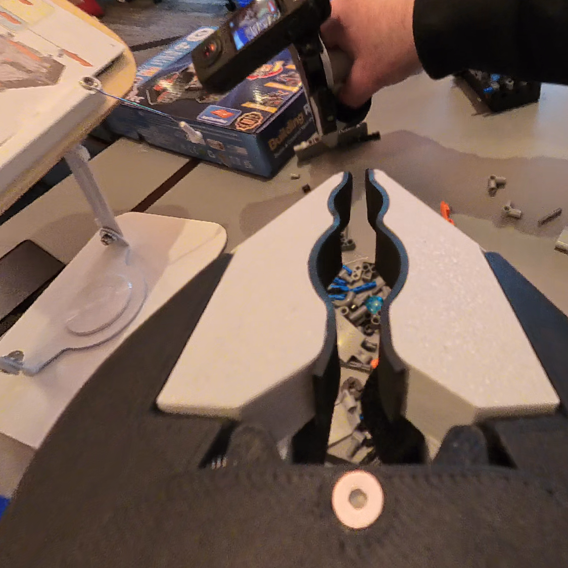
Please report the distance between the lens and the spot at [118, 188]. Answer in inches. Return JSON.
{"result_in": 21.7}
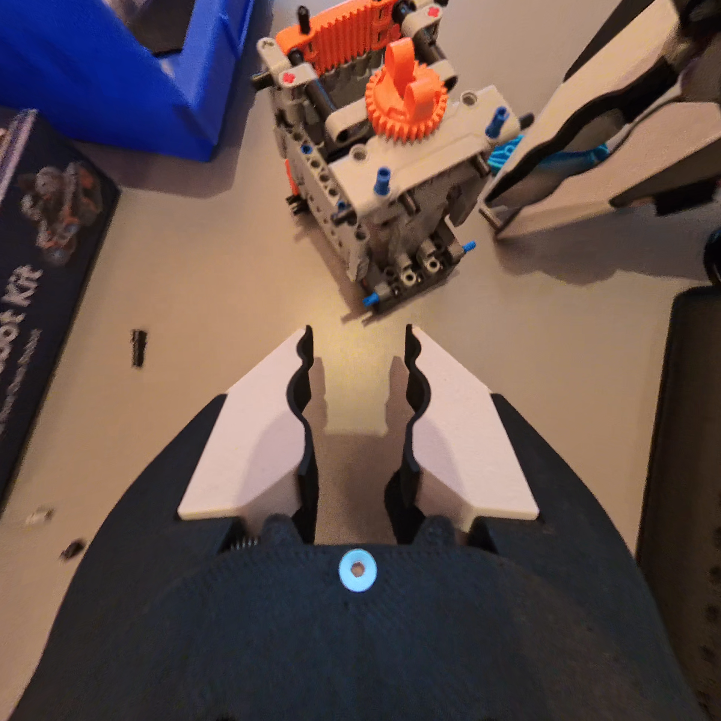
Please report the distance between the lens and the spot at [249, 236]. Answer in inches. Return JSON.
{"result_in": 8.1}
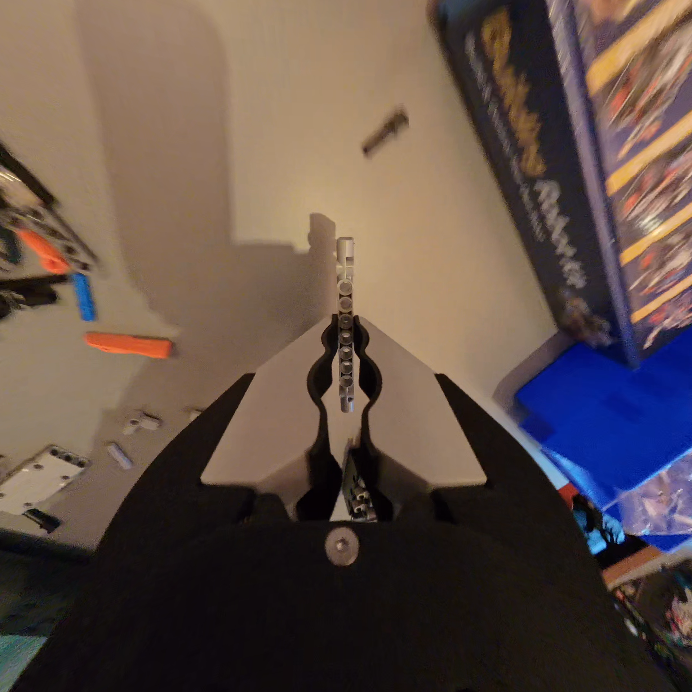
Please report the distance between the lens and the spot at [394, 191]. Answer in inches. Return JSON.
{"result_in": 6.3}
